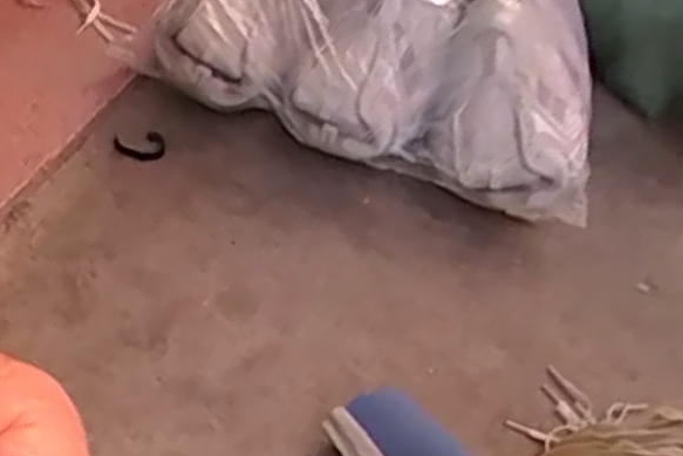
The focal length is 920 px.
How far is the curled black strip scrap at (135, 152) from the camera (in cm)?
101.6
